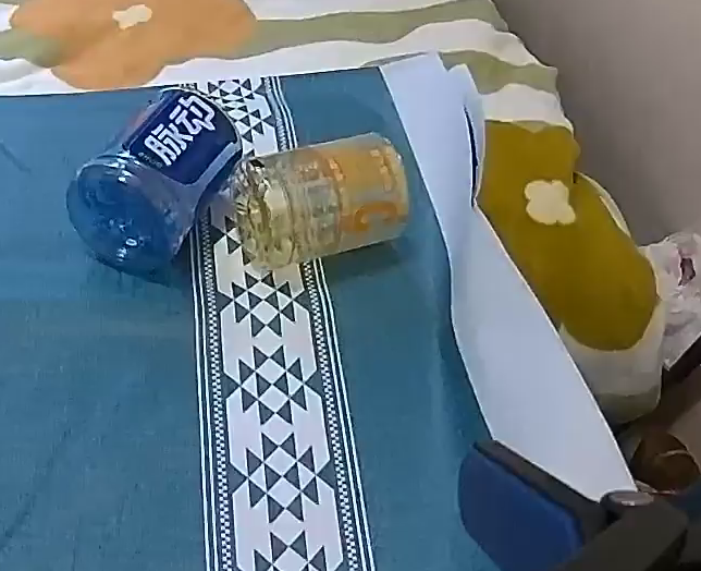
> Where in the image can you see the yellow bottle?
(322, 203)
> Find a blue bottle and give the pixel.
(158, 185)
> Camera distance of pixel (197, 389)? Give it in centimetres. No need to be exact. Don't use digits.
twenty-seven centimetres
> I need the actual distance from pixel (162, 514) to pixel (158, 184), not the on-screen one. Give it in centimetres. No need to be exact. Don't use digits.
fourteen centimetres
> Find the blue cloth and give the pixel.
(20, 372)
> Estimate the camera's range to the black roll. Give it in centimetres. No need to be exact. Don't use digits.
not found
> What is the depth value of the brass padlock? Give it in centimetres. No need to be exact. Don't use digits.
no brass padlock visible
